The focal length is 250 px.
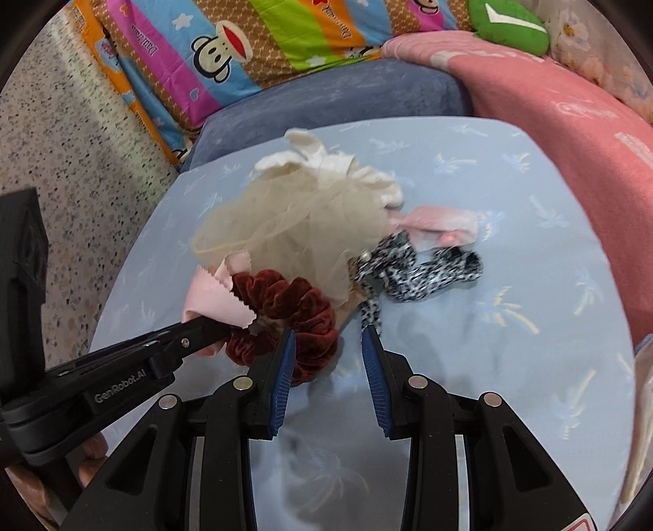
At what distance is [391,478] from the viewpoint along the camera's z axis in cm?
11.1

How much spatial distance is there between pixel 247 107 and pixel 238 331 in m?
0.710

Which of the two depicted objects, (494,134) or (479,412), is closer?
(479,412)

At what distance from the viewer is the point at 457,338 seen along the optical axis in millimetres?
148

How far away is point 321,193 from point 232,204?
2.61 inches

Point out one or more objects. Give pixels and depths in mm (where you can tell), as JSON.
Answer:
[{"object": "pink blanket", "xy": [571, 135]}, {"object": "bright cartoon-print bedcover", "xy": [253, 45]}, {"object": "blue-grey cushion", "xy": [347, 94], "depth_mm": 466}, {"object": "dark red velvet scrunchie", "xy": [294, 319], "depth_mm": 143}, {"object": "black-and-white spotted scrunchie", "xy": [412, 270], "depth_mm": 177}, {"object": "pink fabric swatch", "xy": [216, 302], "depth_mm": 137}]

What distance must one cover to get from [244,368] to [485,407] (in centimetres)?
16.7

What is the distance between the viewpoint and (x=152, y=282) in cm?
27.8

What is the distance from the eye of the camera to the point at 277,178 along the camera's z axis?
0.581 feet

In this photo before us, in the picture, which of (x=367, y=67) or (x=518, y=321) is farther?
(x=367, y=67)

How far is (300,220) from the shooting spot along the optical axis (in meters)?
0.162

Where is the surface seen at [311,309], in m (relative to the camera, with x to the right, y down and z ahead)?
(-0.009, 0.020, 0.143)

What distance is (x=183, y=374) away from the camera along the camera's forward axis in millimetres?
191

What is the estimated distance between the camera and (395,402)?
0.239ft

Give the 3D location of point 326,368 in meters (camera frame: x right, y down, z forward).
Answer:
(-0.001, 0.062, 0.162)

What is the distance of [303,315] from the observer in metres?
0.142

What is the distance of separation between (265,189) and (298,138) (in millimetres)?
61

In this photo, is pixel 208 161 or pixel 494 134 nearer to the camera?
pixel 494 134
